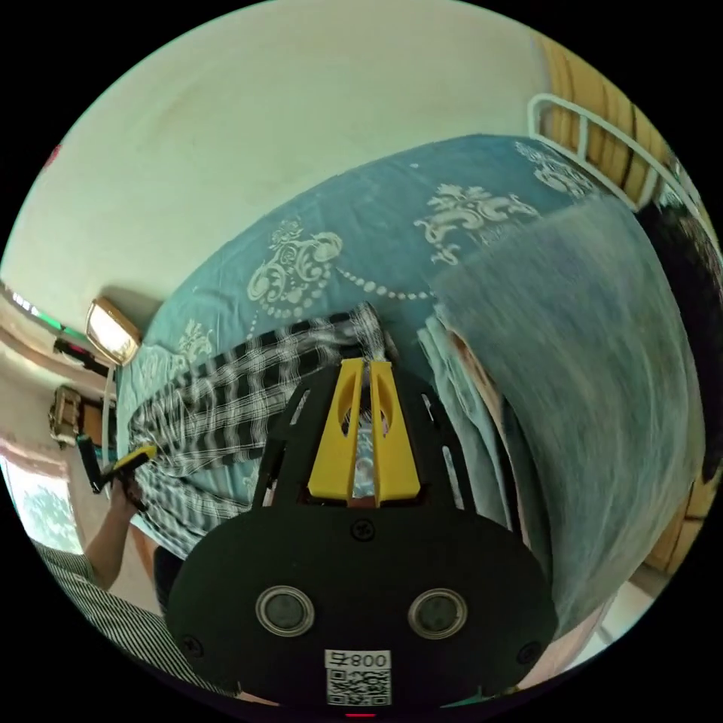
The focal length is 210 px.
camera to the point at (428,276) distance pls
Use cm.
25.9 cm
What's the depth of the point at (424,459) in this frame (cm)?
6.7 cm
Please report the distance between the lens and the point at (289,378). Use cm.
28.6 cm
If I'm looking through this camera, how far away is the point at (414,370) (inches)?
9.2 in
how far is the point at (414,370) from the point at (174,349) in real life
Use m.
0.634 m
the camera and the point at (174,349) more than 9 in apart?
Yes
